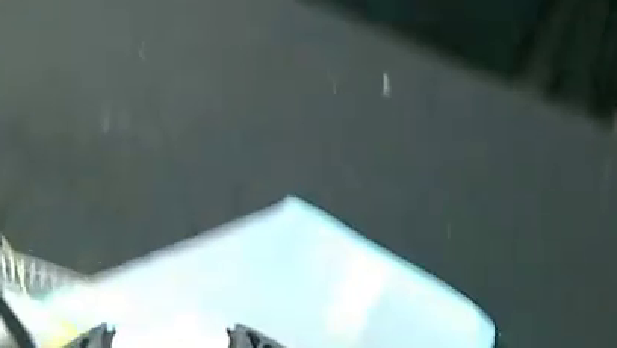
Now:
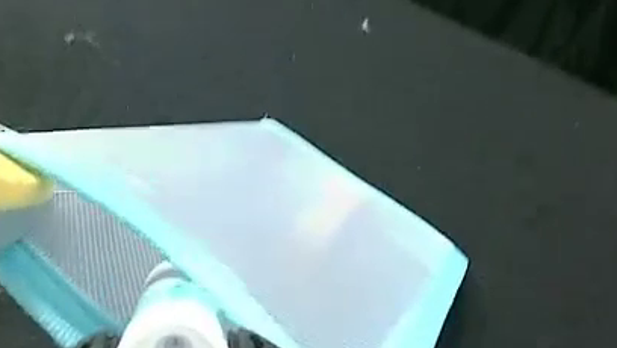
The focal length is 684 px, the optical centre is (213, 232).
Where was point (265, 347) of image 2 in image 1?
on the gripper
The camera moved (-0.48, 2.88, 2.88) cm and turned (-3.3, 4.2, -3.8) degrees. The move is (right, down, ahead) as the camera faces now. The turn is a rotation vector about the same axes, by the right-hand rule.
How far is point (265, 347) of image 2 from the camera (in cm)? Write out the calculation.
Match in image 1: it moves with the camera, so can't triangulate
Depth by eye ≈ 11.9 cm
